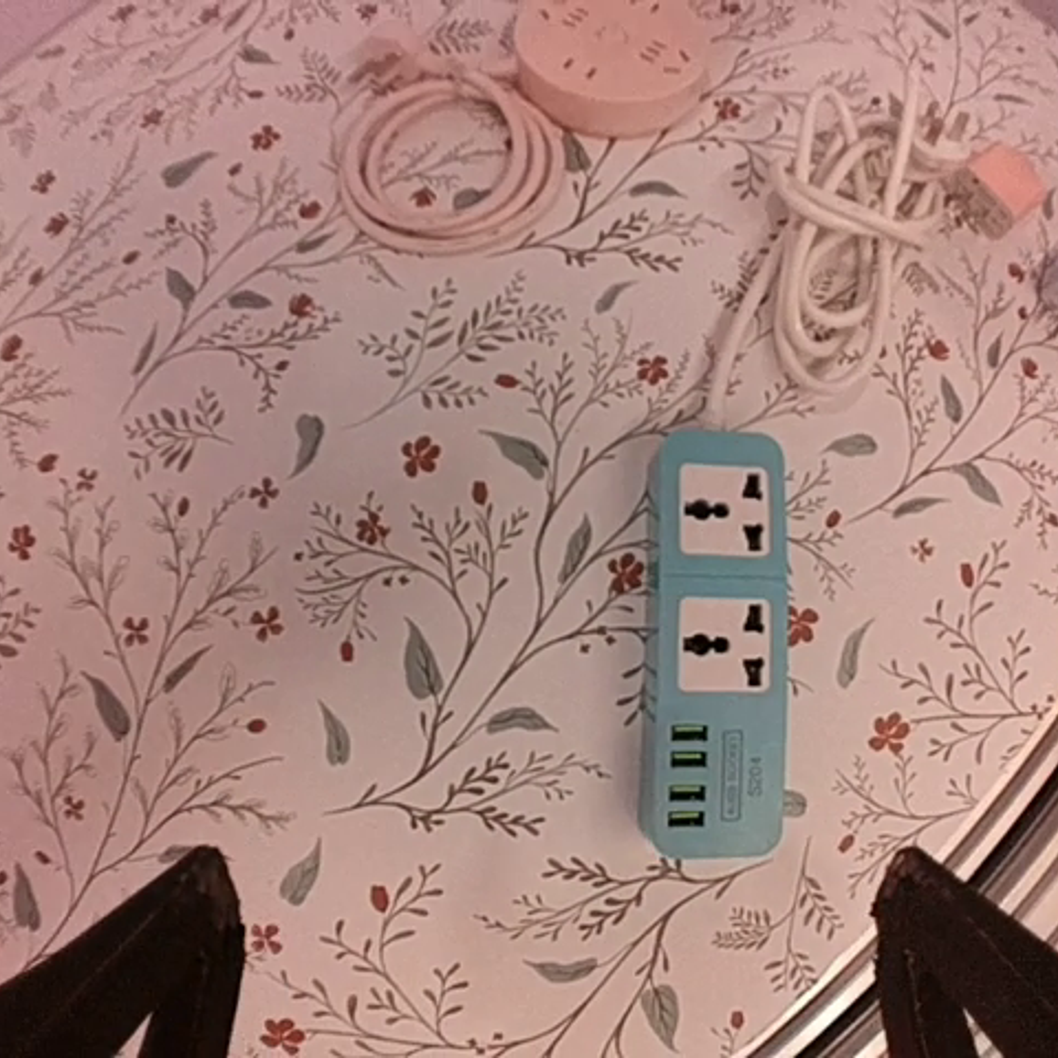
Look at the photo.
Need to know how long the blue charger at (717, 651) is before moving on. (Unit: inches) Digits only. -> 6.2
Find the depth of the blue charger at (717, 651). (Unit: inches) Digits only. -> 10.3
